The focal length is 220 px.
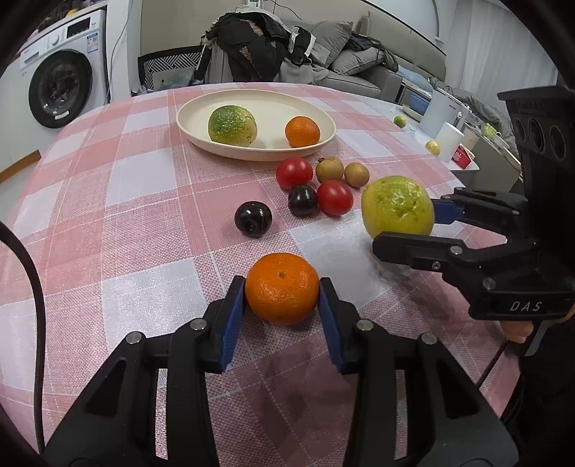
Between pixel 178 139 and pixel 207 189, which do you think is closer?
pixel 207 189

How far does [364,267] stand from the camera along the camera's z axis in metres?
0.15

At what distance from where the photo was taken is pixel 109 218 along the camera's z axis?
0.14 meters

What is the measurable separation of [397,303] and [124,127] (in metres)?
0.38

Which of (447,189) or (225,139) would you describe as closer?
(225,139)

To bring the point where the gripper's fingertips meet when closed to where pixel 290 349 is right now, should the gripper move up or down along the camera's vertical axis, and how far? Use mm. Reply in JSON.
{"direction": "down", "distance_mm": 35}

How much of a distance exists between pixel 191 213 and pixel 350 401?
0.556 feet

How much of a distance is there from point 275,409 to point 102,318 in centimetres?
11.6

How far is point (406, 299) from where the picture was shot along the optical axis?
14.0cm

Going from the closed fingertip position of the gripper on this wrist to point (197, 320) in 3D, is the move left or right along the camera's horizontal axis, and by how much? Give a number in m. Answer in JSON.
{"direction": "left", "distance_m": 0.032}

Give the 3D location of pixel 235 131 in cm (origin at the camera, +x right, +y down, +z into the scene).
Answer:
(-4.1, -8.5, 18.6)

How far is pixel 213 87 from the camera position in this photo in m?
0.37

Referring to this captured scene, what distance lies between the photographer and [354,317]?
8.2 centimetres

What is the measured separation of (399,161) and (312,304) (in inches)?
10.59

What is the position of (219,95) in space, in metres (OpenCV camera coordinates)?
(-0.091, -0.194, 0.279)

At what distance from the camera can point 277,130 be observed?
0.857 ft

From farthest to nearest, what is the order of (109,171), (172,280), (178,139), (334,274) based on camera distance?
(178,139) → (109,171) → (334,274) → (172,280)

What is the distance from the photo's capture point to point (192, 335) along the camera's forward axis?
67 mm

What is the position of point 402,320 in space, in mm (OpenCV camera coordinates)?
(86, 67, 129)

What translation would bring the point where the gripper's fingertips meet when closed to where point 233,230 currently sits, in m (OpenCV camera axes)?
(-0.034, -0.031, 0.026)

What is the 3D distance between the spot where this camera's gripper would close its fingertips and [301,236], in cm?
4.5

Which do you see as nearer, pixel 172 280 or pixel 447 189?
pixel 172 280

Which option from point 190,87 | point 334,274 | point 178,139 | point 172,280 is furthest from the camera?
point 190,87

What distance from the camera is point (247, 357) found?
0.341 feet

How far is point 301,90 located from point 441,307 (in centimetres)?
46.9

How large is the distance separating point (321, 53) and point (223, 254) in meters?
1.49

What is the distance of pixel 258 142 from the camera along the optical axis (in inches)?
9.22
